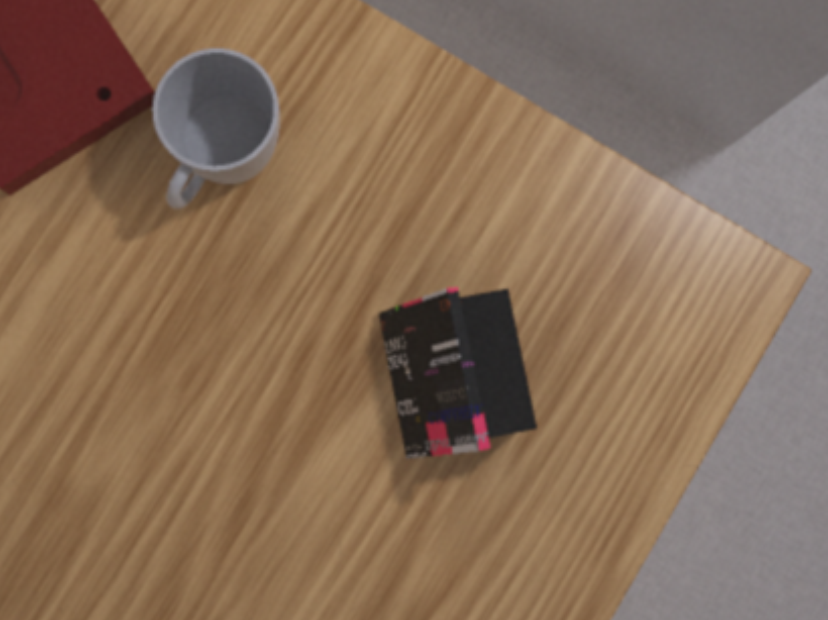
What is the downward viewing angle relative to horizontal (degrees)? Approx. 83°
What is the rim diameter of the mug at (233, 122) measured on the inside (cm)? Approx. 8.4 cm
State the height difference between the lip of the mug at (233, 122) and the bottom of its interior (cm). Approx. 7.5 cm
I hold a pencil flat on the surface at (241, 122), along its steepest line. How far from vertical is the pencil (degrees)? Approx. 90°
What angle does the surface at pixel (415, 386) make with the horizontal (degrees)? Approx. 60°
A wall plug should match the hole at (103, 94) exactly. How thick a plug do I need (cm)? Approx. 1.2 cm
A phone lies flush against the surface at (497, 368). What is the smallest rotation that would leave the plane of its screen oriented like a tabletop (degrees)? Approx. 0°
